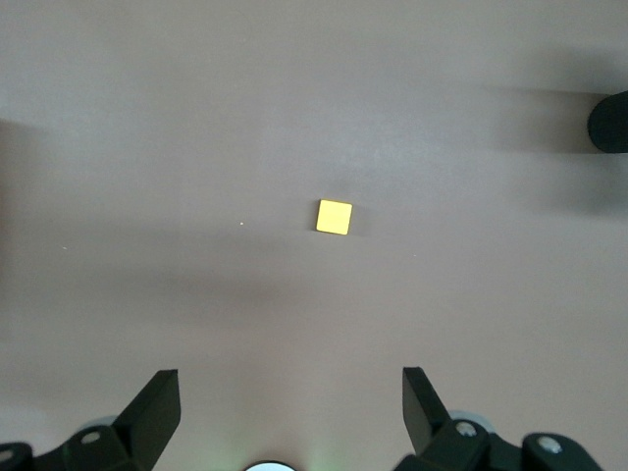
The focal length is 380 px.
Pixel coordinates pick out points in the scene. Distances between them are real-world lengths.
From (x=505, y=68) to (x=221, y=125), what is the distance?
18.75 inches

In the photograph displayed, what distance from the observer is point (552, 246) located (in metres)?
0.658

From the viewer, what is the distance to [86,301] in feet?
2.220

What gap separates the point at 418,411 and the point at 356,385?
24.17 inches

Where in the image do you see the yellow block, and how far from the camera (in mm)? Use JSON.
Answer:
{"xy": [334, 217], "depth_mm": 611}

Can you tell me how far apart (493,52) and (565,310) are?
465mm

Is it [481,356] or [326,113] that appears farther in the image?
[481,356]

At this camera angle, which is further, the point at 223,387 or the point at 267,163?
the point at 223,387

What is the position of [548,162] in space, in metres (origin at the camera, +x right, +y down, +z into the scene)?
(0.391, -0.126, 0.637)

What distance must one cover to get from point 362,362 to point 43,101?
70.6cm

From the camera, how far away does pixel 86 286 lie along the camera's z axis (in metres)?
0.672

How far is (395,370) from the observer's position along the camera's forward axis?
69.4 centimetres

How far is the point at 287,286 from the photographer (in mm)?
671

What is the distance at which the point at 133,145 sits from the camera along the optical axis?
63.4 centimetres

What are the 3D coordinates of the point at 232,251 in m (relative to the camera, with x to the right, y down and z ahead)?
(-0.147, 0.026, 0.662)

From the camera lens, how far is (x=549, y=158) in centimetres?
63.6

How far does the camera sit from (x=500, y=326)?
680 mm
